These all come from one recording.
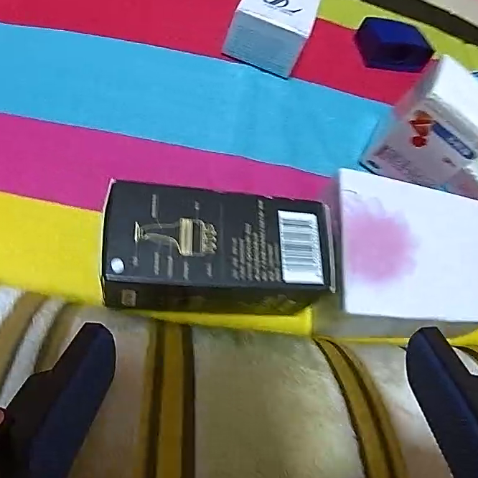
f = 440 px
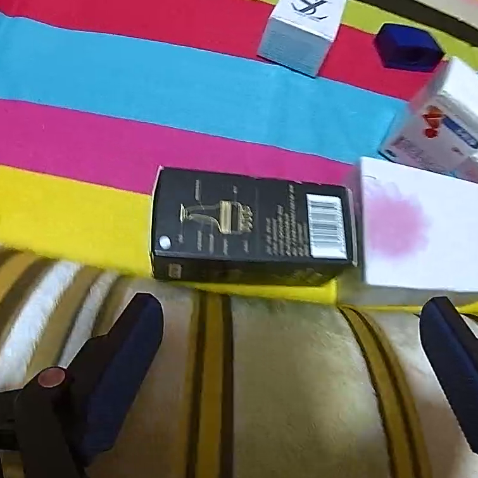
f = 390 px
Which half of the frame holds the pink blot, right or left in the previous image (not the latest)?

right

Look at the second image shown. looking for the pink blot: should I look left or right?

right

